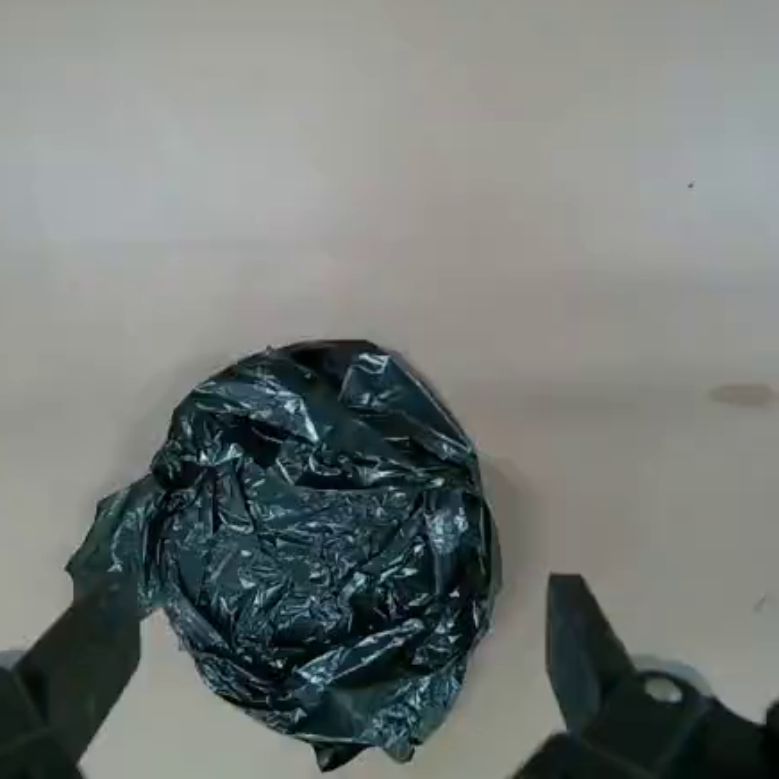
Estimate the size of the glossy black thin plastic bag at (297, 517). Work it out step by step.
Actual size ≈ 32.9 cm
Endpoints: (172, 421), (471, 651)
Size in the image = √((471 − 172)² + (651 − 421)²) = 377 px
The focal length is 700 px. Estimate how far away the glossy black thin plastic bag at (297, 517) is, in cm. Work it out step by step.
Depth = focal length × actual size / size in the image = 700 × 32.9 / 377 = 61.1 cm
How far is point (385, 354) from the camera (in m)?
0.597
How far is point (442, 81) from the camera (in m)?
0.576
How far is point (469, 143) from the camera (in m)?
0.584
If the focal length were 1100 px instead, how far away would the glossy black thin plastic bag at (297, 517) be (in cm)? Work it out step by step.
Depth = focal length × actual size / size in the image = 1100 × 32.9 / 377 = 96.0 cm
